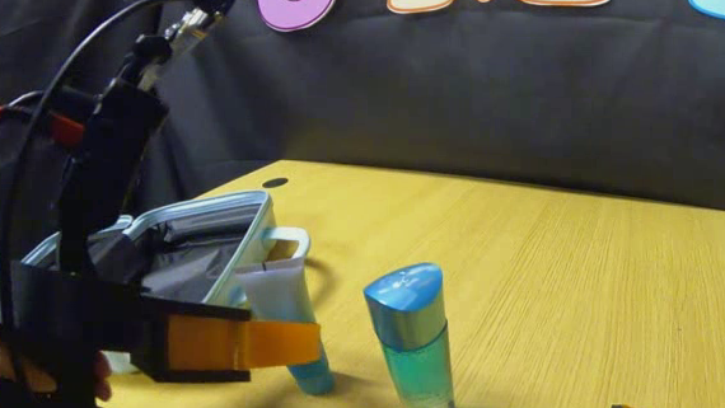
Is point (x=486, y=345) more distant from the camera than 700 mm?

No

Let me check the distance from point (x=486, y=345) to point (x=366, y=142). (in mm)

575 mm

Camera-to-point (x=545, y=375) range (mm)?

275 mm

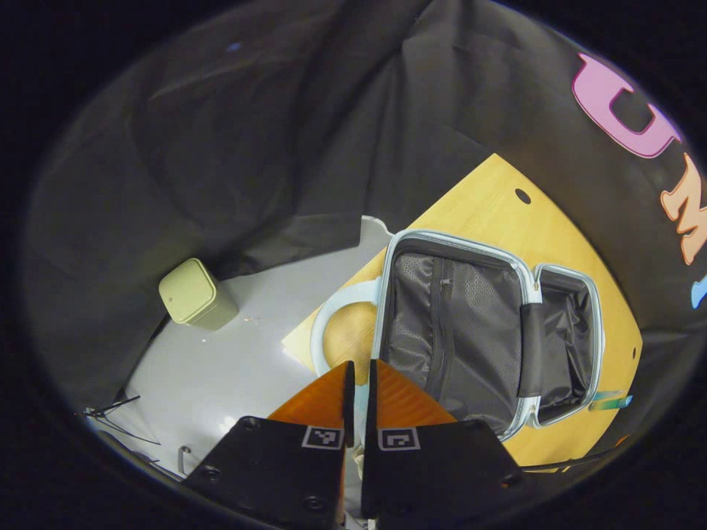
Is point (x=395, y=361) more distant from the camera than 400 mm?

No

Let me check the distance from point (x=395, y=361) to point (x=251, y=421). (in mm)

190 mm

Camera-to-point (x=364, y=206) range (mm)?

1030 mm

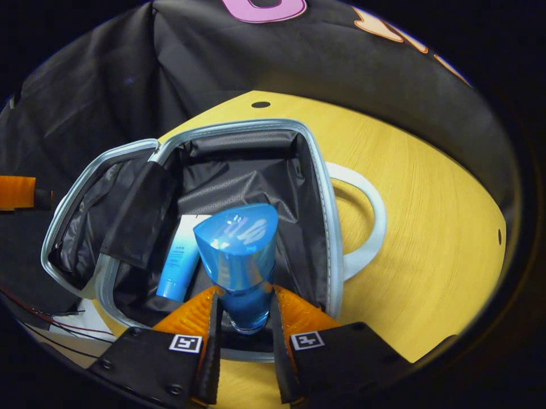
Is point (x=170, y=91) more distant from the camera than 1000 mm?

No

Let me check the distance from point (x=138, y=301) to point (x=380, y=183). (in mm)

403 mm

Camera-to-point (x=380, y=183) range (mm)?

277 mm

